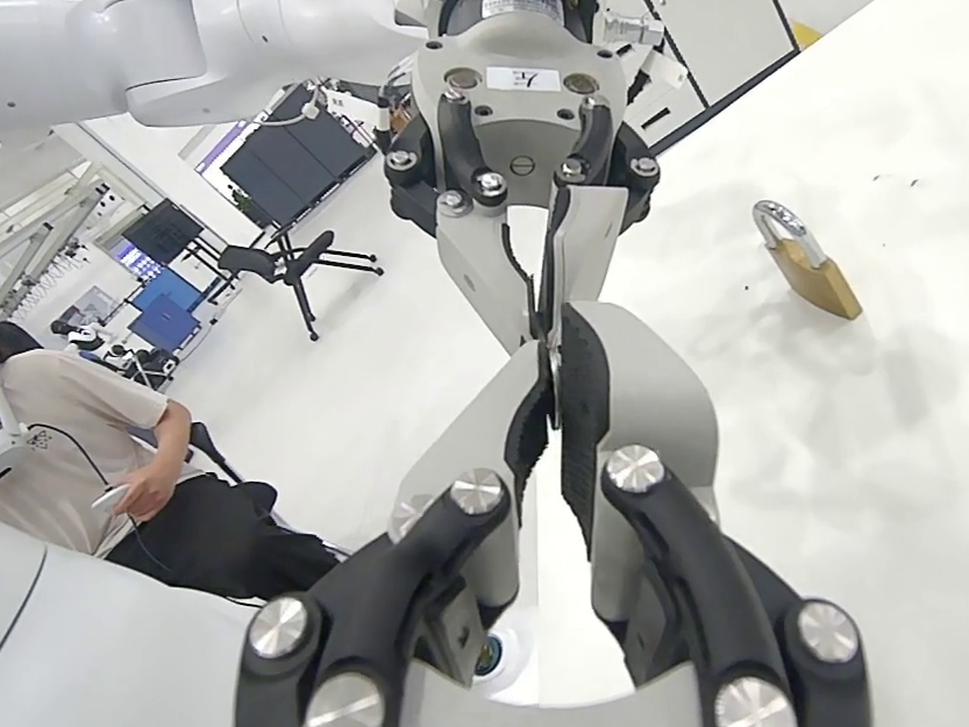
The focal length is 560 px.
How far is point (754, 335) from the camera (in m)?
0.281
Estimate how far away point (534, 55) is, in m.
0.184
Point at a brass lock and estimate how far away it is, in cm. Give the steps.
Pixel: (814, 276)
Edge pixels: (757, 204), (848, 319)
Size in the image = √((848 - 757)² + (319 - 204)²) = 147 px
Real size ≈ 6.6 cm
Depth = focal length · real size / size in the image = 560 · 6.6 / 147 = 25.1 cm
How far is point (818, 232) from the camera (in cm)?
29.6
